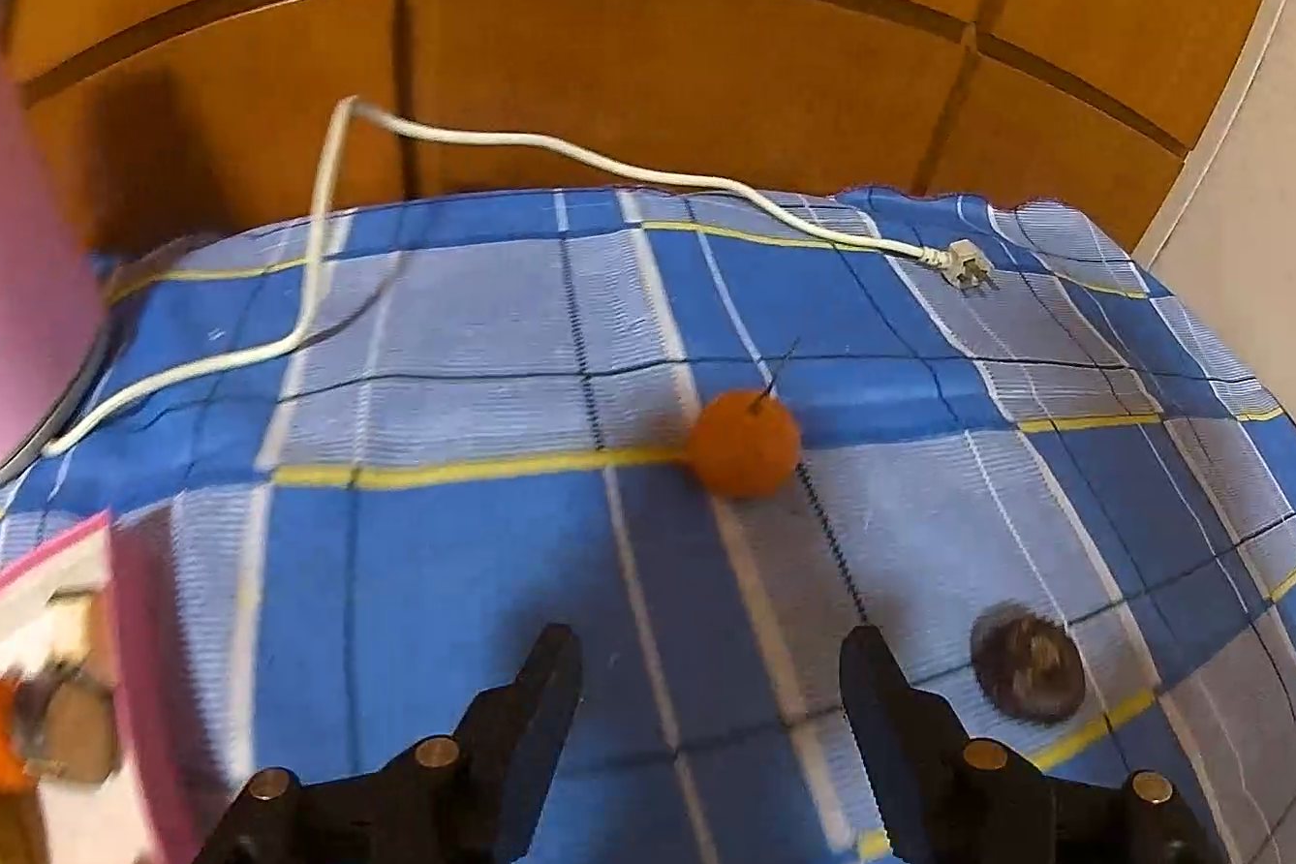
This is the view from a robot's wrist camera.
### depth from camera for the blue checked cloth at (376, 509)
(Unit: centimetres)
It's roughly 18.3 cm from the lens.

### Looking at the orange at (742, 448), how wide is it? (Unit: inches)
Approximately 1.6 in.

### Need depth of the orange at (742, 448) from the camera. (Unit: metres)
Around 0.205 m.

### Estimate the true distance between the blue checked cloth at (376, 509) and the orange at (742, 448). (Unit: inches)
Roughly 5.1 in in a straight line.

